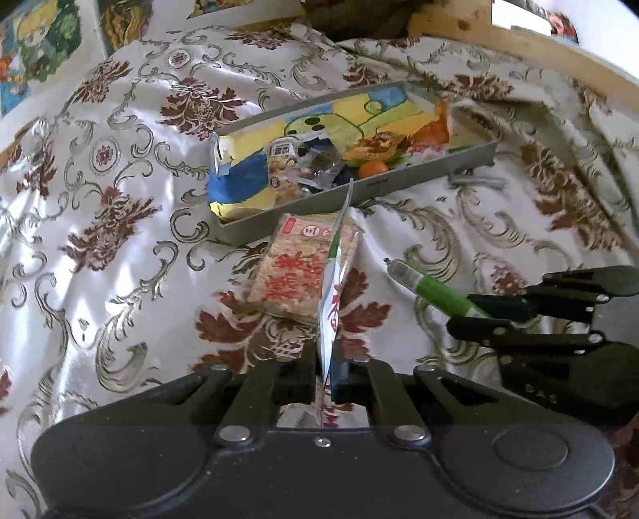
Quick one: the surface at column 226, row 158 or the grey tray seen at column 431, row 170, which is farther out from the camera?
surface at column 226, row 158
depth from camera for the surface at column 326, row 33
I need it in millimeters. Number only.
630
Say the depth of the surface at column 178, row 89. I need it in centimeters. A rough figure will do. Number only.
44
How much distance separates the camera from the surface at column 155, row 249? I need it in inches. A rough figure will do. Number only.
12
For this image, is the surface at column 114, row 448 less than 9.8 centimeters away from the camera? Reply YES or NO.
YES
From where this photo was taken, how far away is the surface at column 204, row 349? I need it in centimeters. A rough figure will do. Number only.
21
